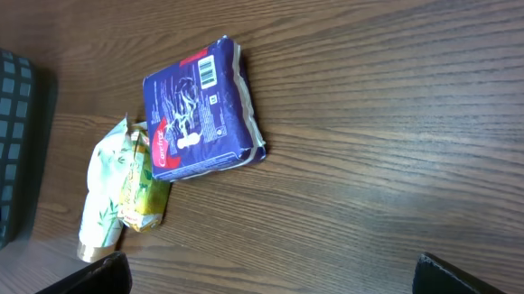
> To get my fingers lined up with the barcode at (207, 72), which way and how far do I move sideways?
6.5 cm left, roughly.
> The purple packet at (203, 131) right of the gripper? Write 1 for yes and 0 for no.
0
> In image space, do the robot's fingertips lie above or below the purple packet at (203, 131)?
The robot's fingertips appear below the purple packet at (203, 131) in the picture.
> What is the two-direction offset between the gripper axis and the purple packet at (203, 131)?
Move 6.8 cm left and 2.4 cm down.
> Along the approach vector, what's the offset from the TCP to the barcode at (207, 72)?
Approx. 23.5 cm.
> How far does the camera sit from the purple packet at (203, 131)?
It's 29.4 cm away.
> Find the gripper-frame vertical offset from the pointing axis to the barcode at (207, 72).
It's 3.0 cm up in the gripper's frame.
